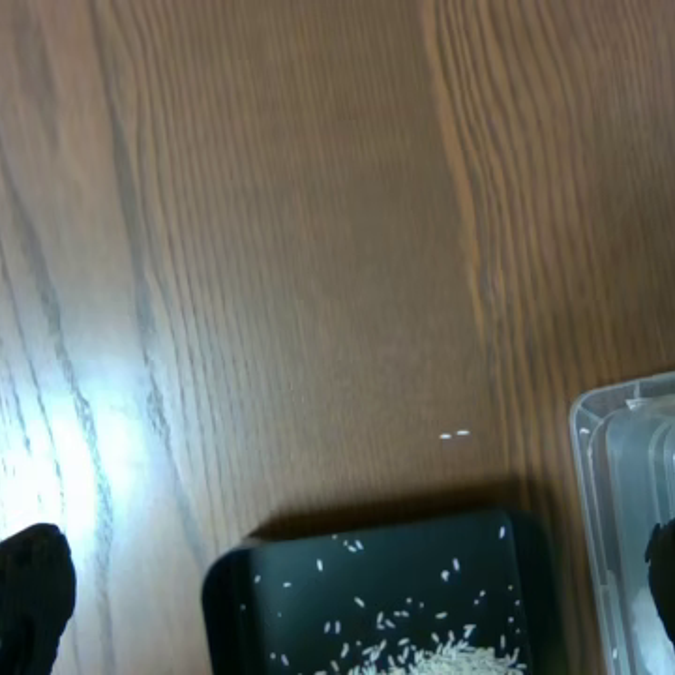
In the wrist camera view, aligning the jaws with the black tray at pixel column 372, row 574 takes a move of 1.0 cm right and 21.3 cm down.
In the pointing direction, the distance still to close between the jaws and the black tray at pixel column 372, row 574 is 19.2 cm.
